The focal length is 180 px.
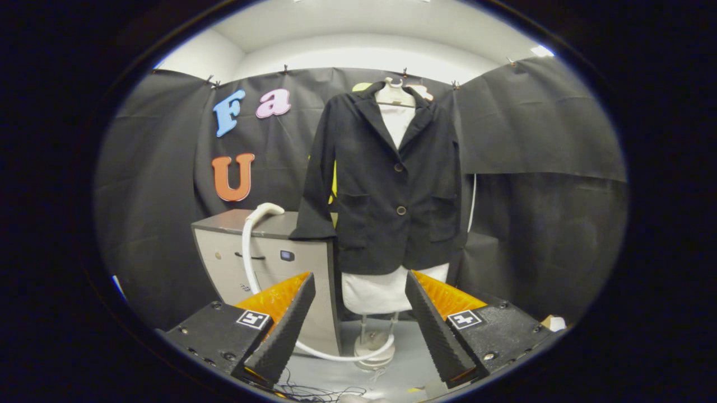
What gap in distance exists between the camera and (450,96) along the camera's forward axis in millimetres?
930

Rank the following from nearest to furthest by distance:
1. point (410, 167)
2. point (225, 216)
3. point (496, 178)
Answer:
point (410, 167), point (225, 216), point (496, 178)

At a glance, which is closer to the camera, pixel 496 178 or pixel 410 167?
pixel 410 167

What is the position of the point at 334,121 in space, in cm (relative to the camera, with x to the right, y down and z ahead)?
(-8.6, -27.9, 47.9)

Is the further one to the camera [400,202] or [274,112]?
[274,112]

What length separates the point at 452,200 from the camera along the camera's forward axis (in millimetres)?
497

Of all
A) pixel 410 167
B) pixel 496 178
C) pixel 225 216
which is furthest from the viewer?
pixel 496 178

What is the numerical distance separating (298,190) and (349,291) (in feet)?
2.110

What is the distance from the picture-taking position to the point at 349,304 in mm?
511

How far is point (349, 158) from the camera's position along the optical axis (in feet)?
1.542

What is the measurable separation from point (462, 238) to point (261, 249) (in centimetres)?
108.2

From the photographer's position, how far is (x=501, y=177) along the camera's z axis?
714 millimetres

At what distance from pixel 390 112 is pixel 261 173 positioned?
0.756 meters

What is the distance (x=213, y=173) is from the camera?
0.810 m

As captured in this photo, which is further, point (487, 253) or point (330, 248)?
point (487, 253)

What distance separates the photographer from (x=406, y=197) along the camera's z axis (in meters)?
0.474

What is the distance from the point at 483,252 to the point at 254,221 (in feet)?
3.686

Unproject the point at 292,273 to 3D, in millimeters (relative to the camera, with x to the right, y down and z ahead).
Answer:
(-223, 251, 492)

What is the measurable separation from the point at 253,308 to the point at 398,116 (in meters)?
0.571

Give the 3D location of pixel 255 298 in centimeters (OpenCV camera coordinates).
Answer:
(-7.2, 7.3, 8.7)

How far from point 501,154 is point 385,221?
26.23 inches

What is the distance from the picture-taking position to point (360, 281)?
1.612ft

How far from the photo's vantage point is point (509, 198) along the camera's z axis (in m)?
0.658
